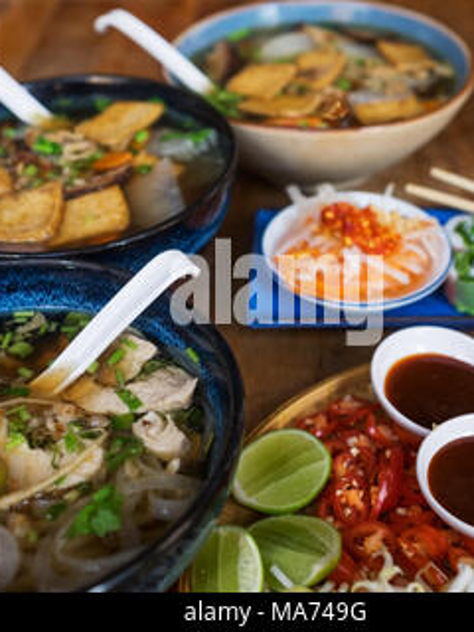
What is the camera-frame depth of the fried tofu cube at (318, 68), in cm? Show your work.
Opposite edges: (295, 63), (347, 63)
True size parallel to the image plane ≈ 4.1 cm
Apparent size = 347 − 295 = 52 px
Focal length ≈ 770 px
Distance = focal length × true size ÷ apparent size = 770 × 4.1 ÷ 52 = 60.7 cm
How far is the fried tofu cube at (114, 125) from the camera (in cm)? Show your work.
Opposite edges: (75, 130), (164, 107)
True size parallel to the image plane ≈ 6.0 cm
Apparent size = √((164 − 75)² + (130 − 107)²) = 92 px
Distance = focal length × true size ÷ apparent size = 770 × 6.0 ÷ 92 = 50.2 cm
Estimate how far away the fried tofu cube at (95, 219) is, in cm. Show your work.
Opposite edges: (49, 243), (130, 220)
True size parallel to the image plane ≈ 4.6 cm
Apparent size = √((130 − 49)² + (243 − 220)²) = 84 px
Distance = focal length × true size ÷ apparent size = 770 × 4.6 ÷ 84 = 42.2 cm
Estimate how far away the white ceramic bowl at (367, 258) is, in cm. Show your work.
Opposite edges: (261, 239), (450, 263)
True size parallel to the image plane ≈ 12.0 cm
Apparent size = √((450 − 261)² + (263 − 239)²) = 191 px
Distance = focal length × true size ÷ apparent size = 770 × 12.0 ÷ 191 = 48.4 cm
